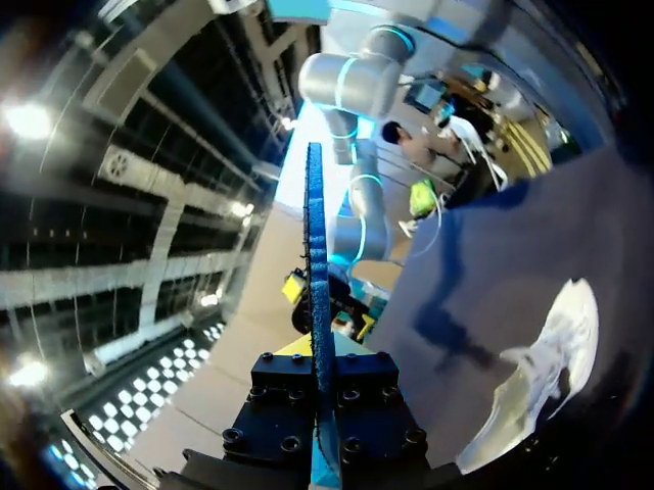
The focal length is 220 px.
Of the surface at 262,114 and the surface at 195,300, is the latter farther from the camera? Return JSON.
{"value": true}
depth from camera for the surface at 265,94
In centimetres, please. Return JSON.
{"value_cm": 434}
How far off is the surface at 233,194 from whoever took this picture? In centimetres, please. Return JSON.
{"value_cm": 527}
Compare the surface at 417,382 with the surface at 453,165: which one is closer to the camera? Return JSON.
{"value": "surface at 417,382"}
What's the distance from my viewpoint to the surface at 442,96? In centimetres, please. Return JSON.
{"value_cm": 168}
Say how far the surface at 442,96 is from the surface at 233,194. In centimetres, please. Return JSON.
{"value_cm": 519}
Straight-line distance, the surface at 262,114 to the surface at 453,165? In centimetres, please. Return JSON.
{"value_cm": 509}
